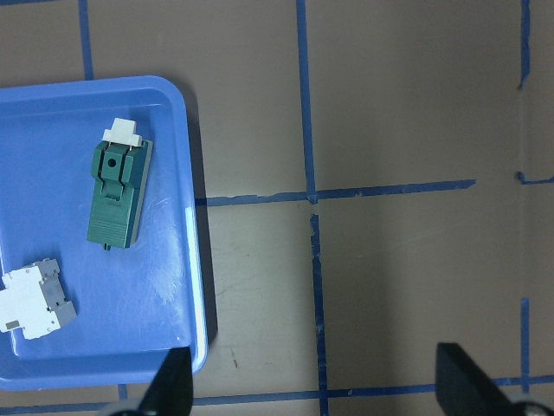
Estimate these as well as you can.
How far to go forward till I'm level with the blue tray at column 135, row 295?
It's 29.8 centimetres.

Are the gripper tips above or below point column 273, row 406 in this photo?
In the photo, the gripper tips are above point column 273, row 406.

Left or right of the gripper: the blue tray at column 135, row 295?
Looks like left.

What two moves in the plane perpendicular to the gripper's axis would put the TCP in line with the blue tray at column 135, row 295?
It's 18.2 centimetres left and 7.6 centimetres down.

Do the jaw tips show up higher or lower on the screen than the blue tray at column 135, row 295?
In the photo, the jaw tips appear lower than the blue tray at column 135, row 295.

